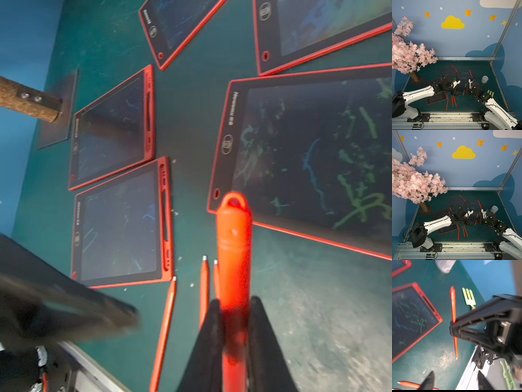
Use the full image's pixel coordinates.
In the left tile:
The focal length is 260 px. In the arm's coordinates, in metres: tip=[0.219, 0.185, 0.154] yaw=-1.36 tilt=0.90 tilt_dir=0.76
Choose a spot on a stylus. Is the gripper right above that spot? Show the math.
Stylus: pixel (233, 240)
Where the gripper would land: (230, 317)
Offset right in the picture ~ 0.012 m
Offset up in the picture ~ 0.025 m
Picture right, in the arm's axes = (cos(yaw), sin(yaw)) = (cos(-1.36), sin(-1.36)) = (0.209, -0.978)
Picture up, in the arm's axes = (-sin(yaw), cos(yaw)) = (0.978, 0.209)
Move = offset right * picture right + offset up * picture up = 0.012 * (0.209, -0.978) + 0.025 * (0.978, 0.209) = (0.027, -0.007) m
New position = tip + move = (0.219, 0.185) + (0.027, -0.007) = (0.246, 0.178) m
Distance to move = sqrt(0.027**2 + (-0.007)**2) = 0.028 m
Lined up (within 0.02 m)? 0.028 >= 0.02, so no
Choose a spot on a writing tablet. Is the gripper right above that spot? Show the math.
Writing tablet: pixel (352, 164)
Where the gripper would land: (230, 317)
Offset right in the picture ~ 0.027 m
Offset up in the picture ~ 0.085 m
Picture right, in the arm's axes = (cos(yaw), sin(yaw)) = (cos(-1.36), sin(-1.36)) = (0.209, -0.978)
Picture up, in the arm's axes = (-sin(yaw), cos(yaw)) = (0.978, 0.209)
Move = offset right * picture right + offset up * picture up = 0.027 * (0.209, -0.978) + 0.085 * (0.978, 0.209) = (0.089, -0.009) m
New position = tip + move = (0.219, 0.185) + (0.089, -0.009) = (0.308, 0.176) m
Distance to move = sqrt(0.089**2 + (-0.009)**2) = 0.089 m
Lined up (within 0.02 m)? 0.089 >= 0.02, so no
